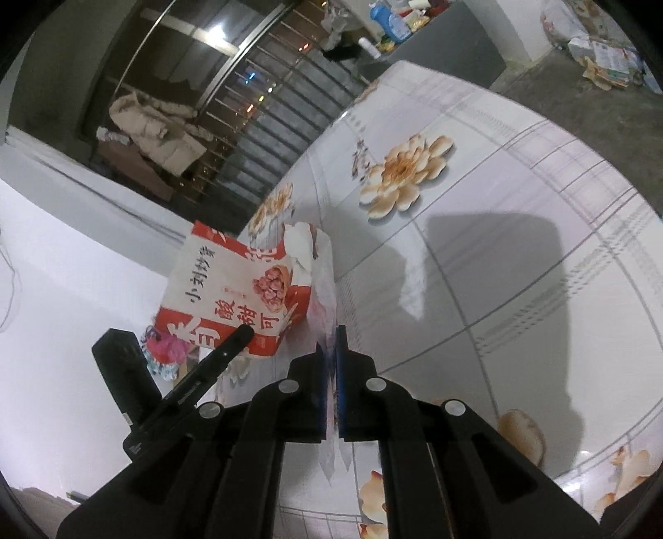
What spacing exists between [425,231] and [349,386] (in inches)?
5.35

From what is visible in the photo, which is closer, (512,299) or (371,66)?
(512,299)

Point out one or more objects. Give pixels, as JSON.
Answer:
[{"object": "thin translucent plastic bag", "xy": [325, 269]}]

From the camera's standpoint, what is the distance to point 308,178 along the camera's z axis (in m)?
0.400

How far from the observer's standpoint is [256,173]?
237.2cm

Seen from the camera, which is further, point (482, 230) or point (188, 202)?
point (188, 202)

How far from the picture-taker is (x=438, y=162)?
0.193 m

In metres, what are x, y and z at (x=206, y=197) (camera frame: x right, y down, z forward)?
(-1.278, -0.791, 2.357)

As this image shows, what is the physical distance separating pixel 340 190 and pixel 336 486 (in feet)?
0.996

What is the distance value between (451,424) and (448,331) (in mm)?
85

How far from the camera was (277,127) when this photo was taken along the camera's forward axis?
206.9cm

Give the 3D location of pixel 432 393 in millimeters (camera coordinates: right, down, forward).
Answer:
(59, 68, 124)

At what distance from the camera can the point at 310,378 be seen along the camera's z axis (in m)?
0.087

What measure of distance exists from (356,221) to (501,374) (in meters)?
0.192

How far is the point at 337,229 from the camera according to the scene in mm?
272

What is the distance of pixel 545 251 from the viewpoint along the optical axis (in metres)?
0.102

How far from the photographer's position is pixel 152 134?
4.123ft

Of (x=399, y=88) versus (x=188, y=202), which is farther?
(x=188, y=202)
